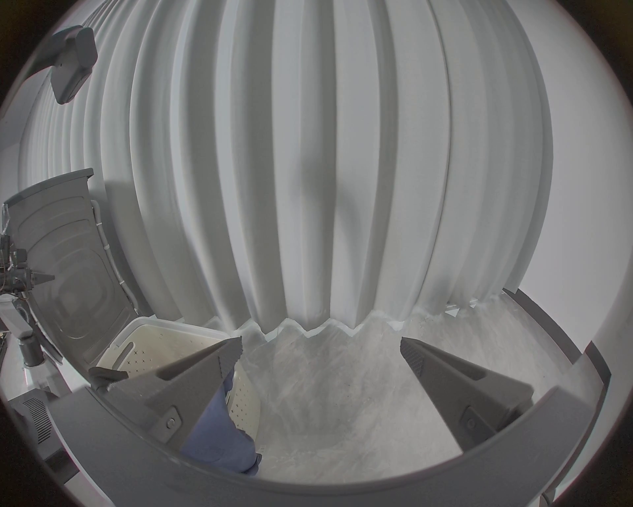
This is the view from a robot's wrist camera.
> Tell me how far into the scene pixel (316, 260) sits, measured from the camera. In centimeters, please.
61.1 cm.
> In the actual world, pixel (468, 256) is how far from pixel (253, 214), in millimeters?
963 mm.
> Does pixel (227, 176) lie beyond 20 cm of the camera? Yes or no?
Yes.
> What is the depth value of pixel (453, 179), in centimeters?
52.6 cm.
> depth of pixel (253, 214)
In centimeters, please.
51.6 cm.
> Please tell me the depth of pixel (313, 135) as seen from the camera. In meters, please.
0.430 m.
